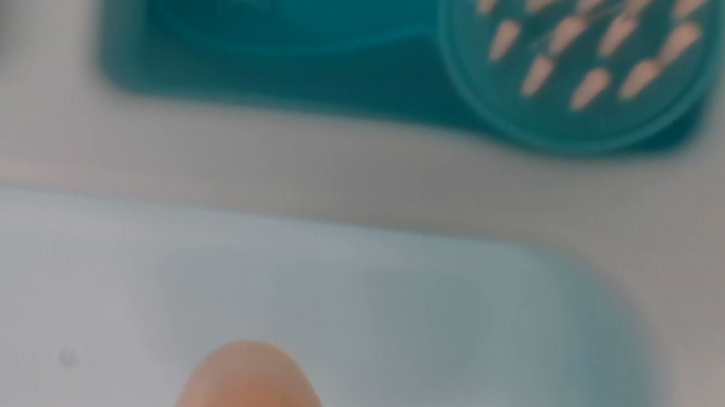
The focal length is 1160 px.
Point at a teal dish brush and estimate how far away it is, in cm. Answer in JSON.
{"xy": [569, 6], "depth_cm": 16.5}
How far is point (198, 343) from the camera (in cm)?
24.4
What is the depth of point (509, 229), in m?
0.178
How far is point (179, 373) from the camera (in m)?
0.245
